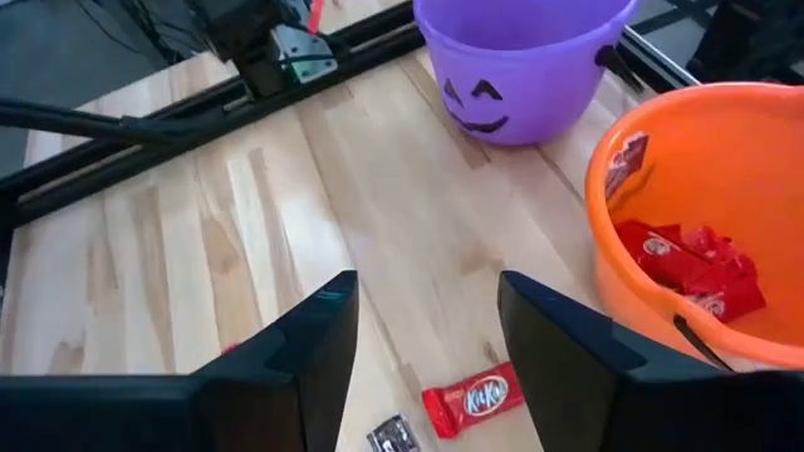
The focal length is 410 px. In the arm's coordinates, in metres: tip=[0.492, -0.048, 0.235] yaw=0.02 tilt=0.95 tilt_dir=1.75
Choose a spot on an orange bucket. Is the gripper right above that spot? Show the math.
Orange bucket: pixel (719, 176)
Spot straight below the gripper: (483, 415)
Gap right in the image ≈ 0.181 m
Gap up in the image ≈ 0.136 m
Image right, in the arm's axes = (cos(yaw), sin(yaw)) = (cos(0.02), sin(0.02)) = (1.000, 0.020)
Image up, in the arm's axes = (-sin(yaw), cos(yaw)) = (-0.020, 1.000)
Move = gap right × image right + gap up × image up = 0.181 × (1.000, 0.020) + 0.136 × (-0.020, 1.000) = (0.178, 0.140) m
Goal = tip + move = (0.492, -0.048) + (0.178, 0.140) = (0.670, 0.092) m
Length of the move = √(0.178² + 0.140²) = 0.226 m
Lined up (within 0.02 m)? 0.226 ≥ 0.02, so no
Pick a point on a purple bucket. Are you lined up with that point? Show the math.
Purple bucket: pixel (506, 93)
Spot straight below the gripper: (483, 415)
Gap right in the image ≈ 0.048 m
Gap up in the image ≈ 0.224 m
Image right, in the arm's axes = (cos(yaw), sin(yaw)) = (cos(0.02), sin(0.02)) = (1.000, 0.020)
Image up, in the arm's axes = (-sin(yaw), cos(yaw)) = (-0.020, 1.000)
Move = gap right × image right + gap up × image up = 0.048 × (1.000, 0.020) + 0.224 × (-0.020, 1.000) = (0.044, 0.225) m
Goal = tip + move = (0.492, -0.048) + (0.044, 0.225) = (0.536, 0.177) m
Length of the move = √(0.044² + 0.225²) = 0.229 m
Lined up (within 0.02 m)? 0.229 ≥ 0.02, so no
